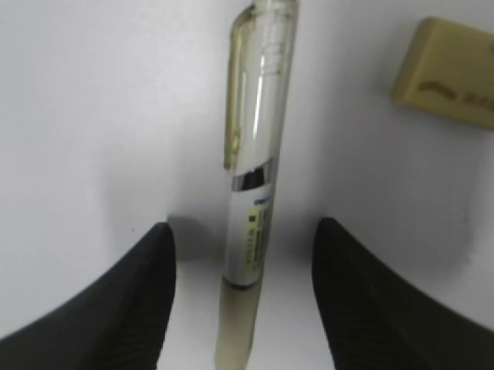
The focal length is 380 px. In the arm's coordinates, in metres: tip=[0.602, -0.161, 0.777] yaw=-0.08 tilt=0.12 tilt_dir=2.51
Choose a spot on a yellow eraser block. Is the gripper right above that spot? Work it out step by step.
Yellow eraser block: at (444, 80)
Spot straight below the gripper: (245, 250)
Gap right in the picture ≈ 0.047 m
Gap up in the picture ≈ 0.055 m
Picture right, in the arm's axes = (cos(yaw), sin(yaw)) = (cos(-0.08), sin(-0.08)) = (0.997, -0.080)
Picture up, in the arm's axes = (-sin(yaw), cos(yaw)) = (0.080, 0.997)
Move = gap right × picture right + gap up × picture up = 0.047 × (0.997, -0.080) + 0.055 × (0.080, 0.997) = (0.051, 0.051) m
Target = tip + move = (0.602, -0.161) + (0.051, 0.051) = (0.653, -0.110) m
Length of the move = √(0.051² + 0.051²) = 0.072 m
Lined up (within 0.02 m)? 0.072 ≥ 0.02, so no
